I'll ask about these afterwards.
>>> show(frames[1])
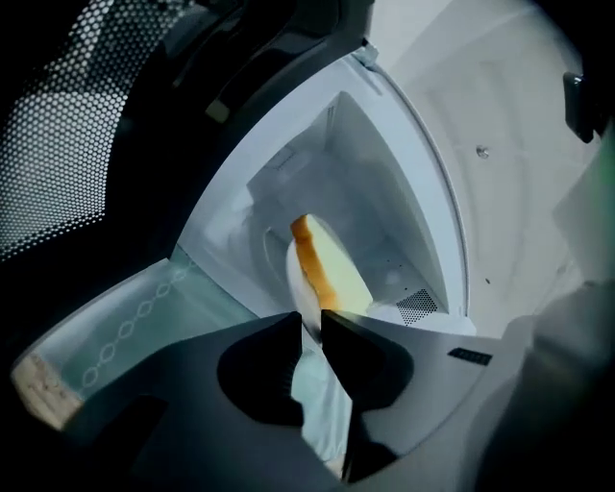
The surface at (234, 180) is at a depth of 9.7 cm.
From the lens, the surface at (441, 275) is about 12.3 cm away.
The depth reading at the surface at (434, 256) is 11.6 cm.
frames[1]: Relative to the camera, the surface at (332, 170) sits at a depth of 32.0 cm.
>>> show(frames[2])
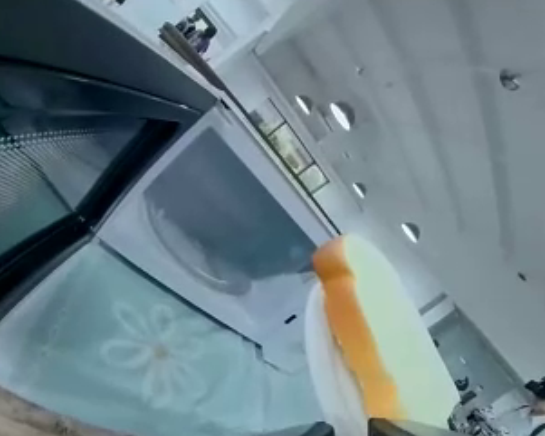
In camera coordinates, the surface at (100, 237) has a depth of 36.1 cm.
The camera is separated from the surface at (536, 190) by 244.3 cm.
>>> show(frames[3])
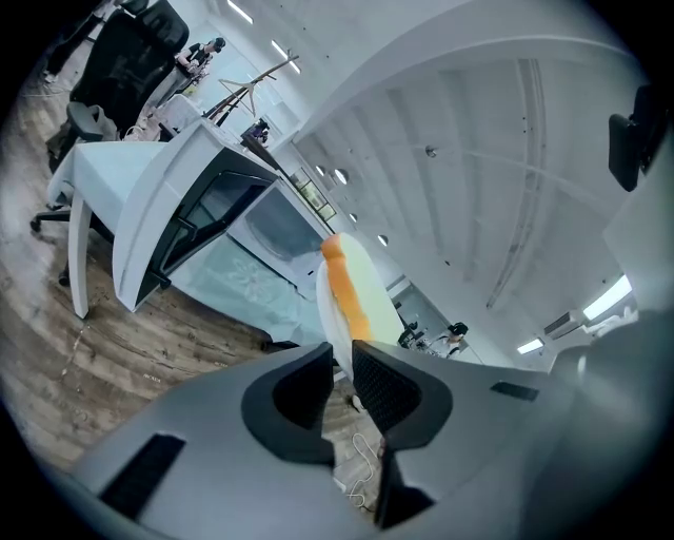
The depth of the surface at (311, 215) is 48.6 cm.
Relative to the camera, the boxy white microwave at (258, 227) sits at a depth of 52.6 cm.
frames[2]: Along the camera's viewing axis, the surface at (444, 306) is 500.5 cm out.
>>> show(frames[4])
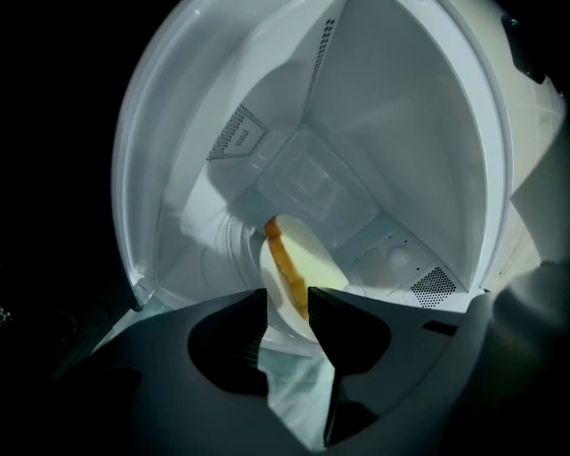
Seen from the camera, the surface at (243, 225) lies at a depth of 16.8 cm.
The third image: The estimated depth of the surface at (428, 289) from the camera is 486.1 cm.
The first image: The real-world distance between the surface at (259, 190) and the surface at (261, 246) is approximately 11.0 cm.
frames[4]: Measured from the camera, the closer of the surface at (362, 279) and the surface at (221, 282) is the surface at (221, 282).
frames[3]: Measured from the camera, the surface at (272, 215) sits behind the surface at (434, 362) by 43.0 cm.
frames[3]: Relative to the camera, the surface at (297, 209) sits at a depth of 46.4 cm.
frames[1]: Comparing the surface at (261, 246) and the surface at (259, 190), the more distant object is the surface at (259, 190).
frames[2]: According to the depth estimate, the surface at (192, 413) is 27.4 cm from the camera.
